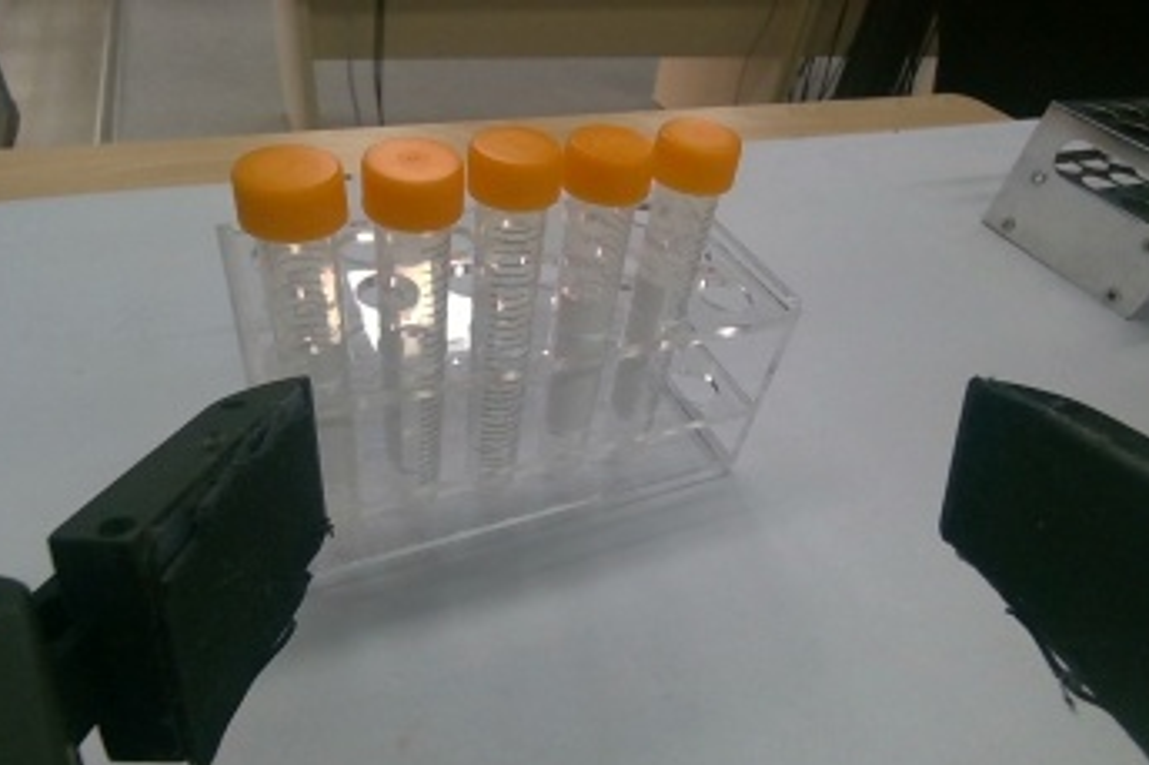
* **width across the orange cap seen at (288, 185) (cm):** 2
